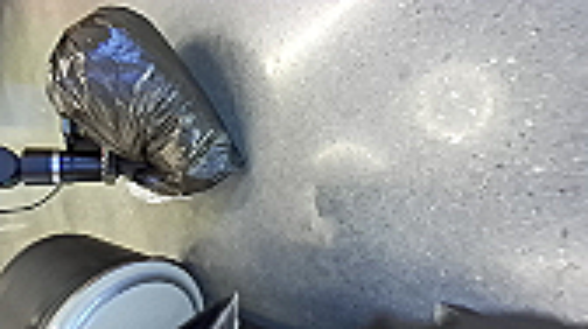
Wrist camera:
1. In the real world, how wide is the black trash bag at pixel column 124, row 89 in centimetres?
around 17.7 centimeters
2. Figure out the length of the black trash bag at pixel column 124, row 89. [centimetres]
around 29.3 centimeters
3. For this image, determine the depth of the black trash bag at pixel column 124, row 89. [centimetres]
around 44.8 centimeters
